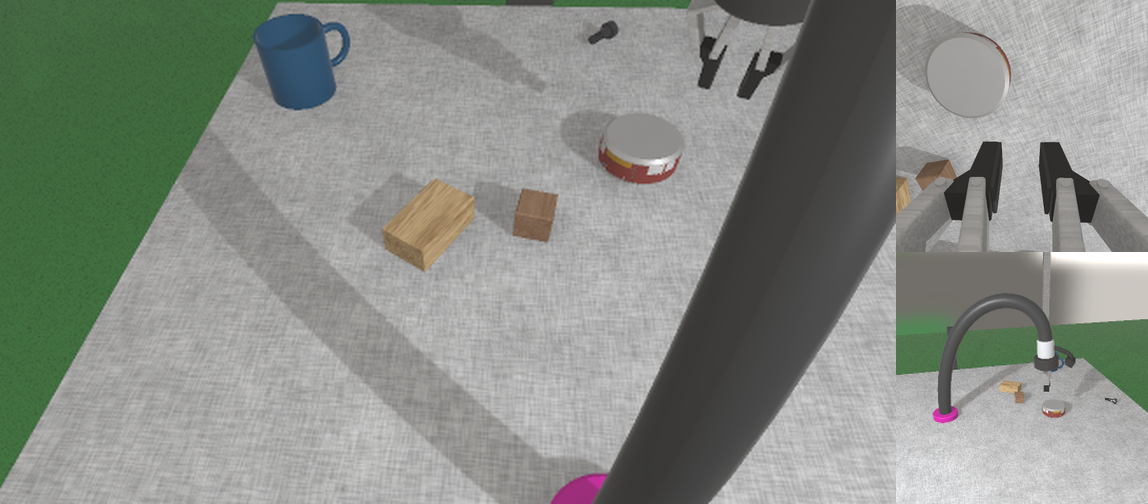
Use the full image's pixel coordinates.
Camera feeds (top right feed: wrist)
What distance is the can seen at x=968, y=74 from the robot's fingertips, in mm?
109 millimetres.
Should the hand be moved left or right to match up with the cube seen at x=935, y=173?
Left.
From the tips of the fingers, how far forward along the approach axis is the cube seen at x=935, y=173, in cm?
9.3 centimetres.
